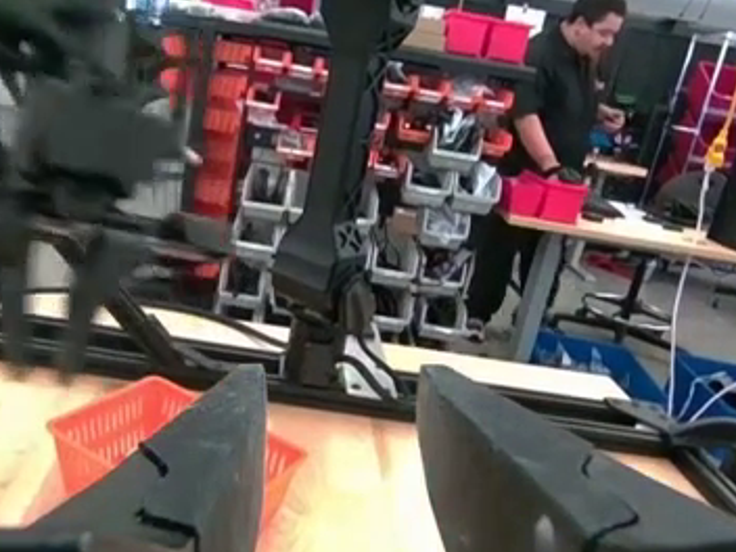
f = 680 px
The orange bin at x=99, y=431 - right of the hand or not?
Nope.

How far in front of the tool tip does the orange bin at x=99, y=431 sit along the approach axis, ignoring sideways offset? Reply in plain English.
The approach-axis offset between the TCP and the orange bin at x=99, y=431 is 326 millimeters.

